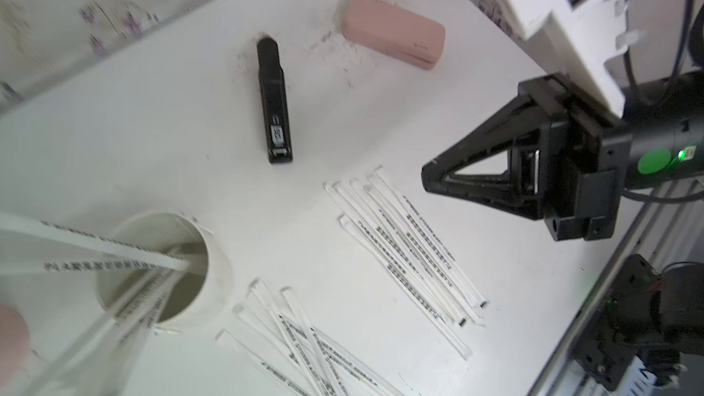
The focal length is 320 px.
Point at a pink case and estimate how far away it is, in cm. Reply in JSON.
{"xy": [381, 26], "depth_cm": 50.6}
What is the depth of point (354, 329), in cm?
40.4
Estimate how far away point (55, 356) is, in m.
0.341
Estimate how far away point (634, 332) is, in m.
0.428
